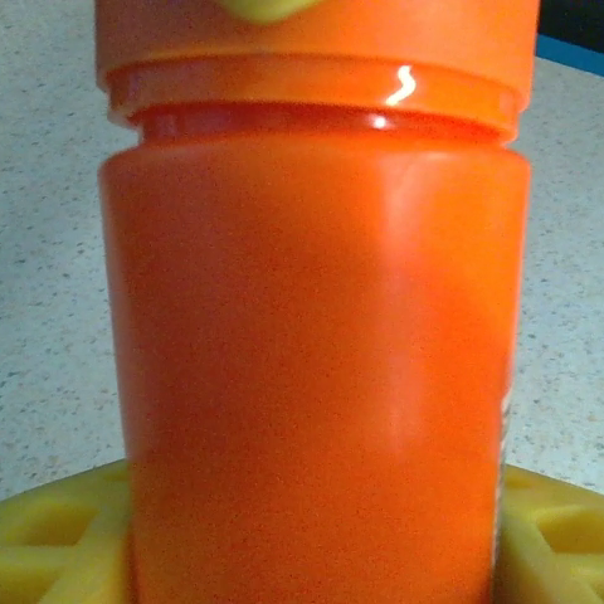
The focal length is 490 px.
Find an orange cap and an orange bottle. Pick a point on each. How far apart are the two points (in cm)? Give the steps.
Orange cap: at (447, 57), depth ≈ 4.9 cm
Orange bottle: at (315, 206), depth ≈ 4.7 cm
Gap across the image ≈ 2.0 cm
Depth gap = 4.9 - 4.7 = 0.2 cm
Distance = √(gap across the image² + depth gap²) = √(2.0² + 0.2²) = 2.0 cm
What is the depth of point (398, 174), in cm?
4.7
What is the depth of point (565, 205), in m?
0.39
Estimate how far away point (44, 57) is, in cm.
42.7
